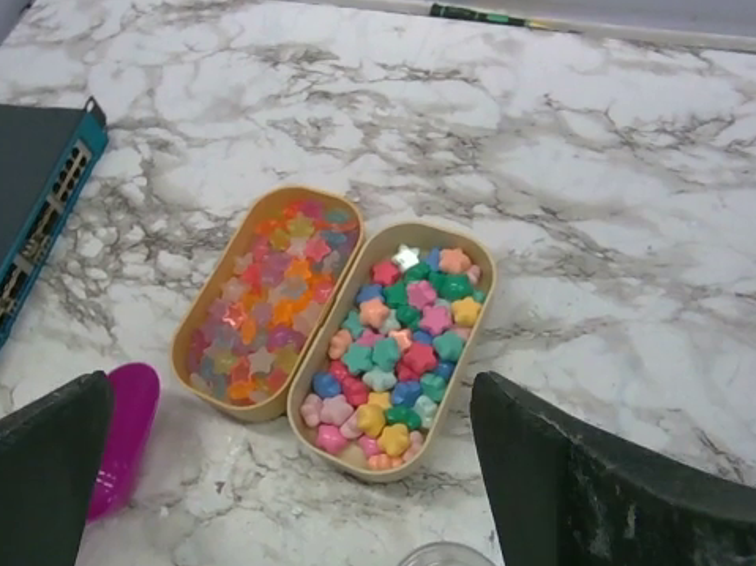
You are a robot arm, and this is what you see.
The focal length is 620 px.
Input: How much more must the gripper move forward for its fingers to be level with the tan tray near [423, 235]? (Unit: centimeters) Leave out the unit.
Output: 27
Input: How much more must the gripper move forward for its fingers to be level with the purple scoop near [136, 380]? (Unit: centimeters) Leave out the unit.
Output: 17
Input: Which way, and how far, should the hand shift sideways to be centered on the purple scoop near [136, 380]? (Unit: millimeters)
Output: 121 to the left
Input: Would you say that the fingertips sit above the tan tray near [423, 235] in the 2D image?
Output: no
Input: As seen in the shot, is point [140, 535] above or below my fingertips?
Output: below
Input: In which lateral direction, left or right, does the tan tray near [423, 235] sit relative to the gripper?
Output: right
